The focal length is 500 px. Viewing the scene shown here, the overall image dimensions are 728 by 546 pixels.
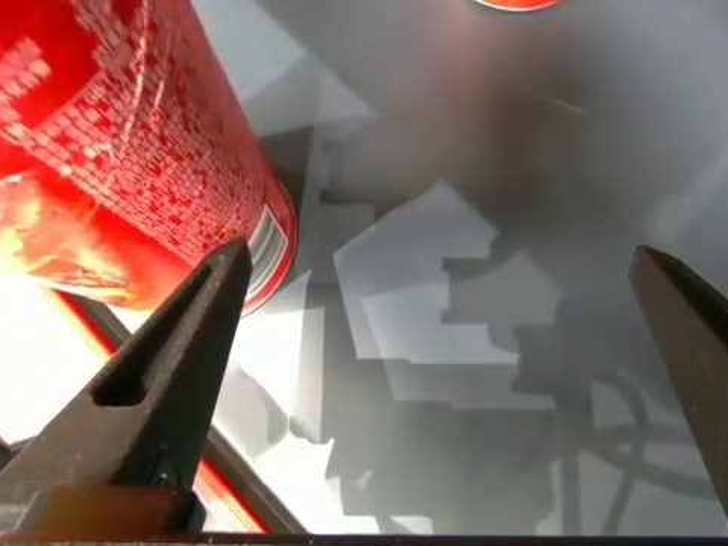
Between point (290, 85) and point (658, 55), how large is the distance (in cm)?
16.7

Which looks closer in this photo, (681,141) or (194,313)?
(194,313)

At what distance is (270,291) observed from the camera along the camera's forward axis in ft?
0.602

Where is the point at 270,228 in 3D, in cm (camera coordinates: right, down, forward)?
(-2.9, -1.4, 15.7)

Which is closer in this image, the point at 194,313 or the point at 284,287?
the point at 194,313

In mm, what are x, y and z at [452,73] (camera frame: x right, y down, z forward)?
(39, -88, 215)

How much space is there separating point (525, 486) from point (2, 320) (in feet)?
0.661

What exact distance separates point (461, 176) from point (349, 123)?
53mm

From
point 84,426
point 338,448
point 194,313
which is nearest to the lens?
point 84,426

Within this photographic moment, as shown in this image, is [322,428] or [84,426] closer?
[84,426]

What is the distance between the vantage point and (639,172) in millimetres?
198

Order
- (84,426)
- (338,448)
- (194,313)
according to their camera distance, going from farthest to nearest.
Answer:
(338,448), (194,313), (84,426)

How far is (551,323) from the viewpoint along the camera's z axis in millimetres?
182

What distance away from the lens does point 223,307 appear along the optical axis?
0.343 feet

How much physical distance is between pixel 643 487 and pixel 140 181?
18.3 cm

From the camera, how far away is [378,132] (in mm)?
208

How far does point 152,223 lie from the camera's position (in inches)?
4.14

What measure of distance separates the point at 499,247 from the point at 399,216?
0.041 m

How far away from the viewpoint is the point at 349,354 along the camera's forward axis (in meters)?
0.181

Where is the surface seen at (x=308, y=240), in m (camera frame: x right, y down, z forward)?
(-0.021, -0.013, 0.194)

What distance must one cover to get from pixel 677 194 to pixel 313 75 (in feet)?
0.538

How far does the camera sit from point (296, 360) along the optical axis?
0.596 feet

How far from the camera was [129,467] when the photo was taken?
0.225ft
